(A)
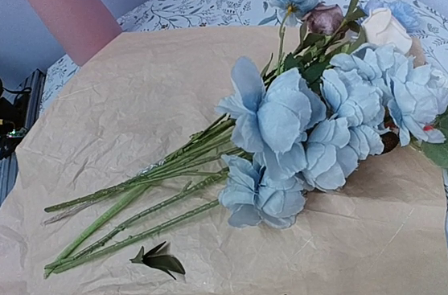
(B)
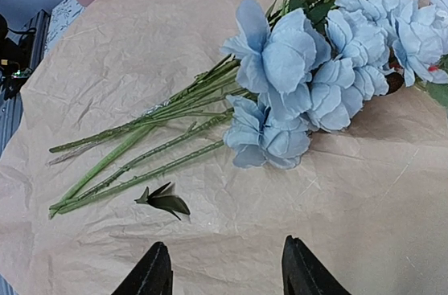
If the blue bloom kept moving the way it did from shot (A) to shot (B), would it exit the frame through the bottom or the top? The top
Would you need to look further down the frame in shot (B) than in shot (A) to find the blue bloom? No
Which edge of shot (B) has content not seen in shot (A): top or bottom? Bottom
